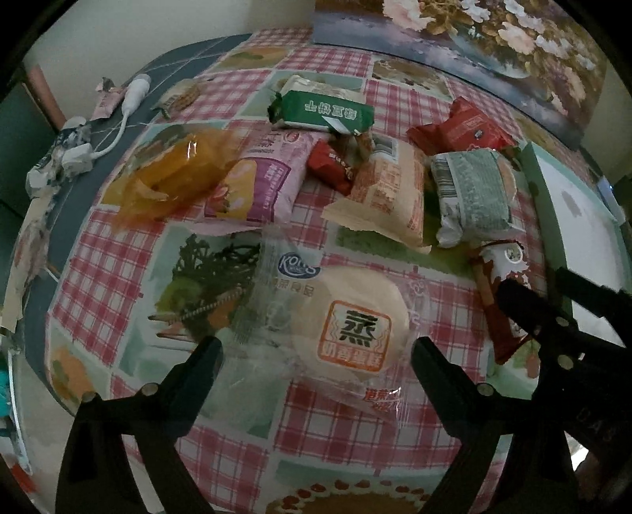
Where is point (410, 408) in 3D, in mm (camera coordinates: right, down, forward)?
(56, 80, 117)

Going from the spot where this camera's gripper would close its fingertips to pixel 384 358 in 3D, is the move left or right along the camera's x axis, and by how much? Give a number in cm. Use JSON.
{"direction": "right", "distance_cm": 2.9}

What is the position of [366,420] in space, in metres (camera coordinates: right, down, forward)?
(0.029, 0.084, 0.115)

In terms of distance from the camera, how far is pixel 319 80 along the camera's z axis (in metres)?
0.23

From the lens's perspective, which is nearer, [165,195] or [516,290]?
[516,290]

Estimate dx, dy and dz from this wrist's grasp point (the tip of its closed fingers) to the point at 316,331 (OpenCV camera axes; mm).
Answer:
(1, -10, -34)

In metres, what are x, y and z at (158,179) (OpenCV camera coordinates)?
(-0.106, -0.062, 0.132)

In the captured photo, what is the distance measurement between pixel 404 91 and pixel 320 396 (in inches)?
12.85

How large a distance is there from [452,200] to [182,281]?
18.7cm

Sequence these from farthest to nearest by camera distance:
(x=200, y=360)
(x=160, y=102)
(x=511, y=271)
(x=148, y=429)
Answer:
(x=160, y=102) → (x=511, y=271) → (x=200, y=360) → (x=148, y=429)

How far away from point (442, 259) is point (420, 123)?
0.510 ft

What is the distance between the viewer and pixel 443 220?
14.1 centimetres

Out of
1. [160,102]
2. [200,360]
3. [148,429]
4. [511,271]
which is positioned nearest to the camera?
[148,429]

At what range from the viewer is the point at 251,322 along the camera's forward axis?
13.7 cm

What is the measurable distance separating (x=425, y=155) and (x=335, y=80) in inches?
6.64

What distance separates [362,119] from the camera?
0.501ft

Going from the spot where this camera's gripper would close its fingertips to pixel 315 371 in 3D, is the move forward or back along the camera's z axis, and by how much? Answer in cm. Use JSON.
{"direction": "back", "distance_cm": 3.9}

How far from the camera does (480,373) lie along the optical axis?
0.408ft

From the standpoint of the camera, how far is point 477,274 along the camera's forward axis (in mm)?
141

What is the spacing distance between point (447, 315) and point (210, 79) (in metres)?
0.40

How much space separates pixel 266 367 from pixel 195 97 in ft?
1.03

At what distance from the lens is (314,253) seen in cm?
15.3

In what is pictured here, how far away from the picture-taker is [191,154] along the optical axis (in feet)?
0.44

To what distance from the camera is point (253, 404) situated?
0.12 meters

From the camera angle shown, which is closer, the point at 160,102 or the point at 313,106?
the point at 313,106

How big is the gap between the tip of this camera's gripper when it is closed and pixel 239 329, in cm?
4.4

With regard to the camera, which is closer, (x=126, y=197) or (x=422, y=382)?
(x=422, y=382)
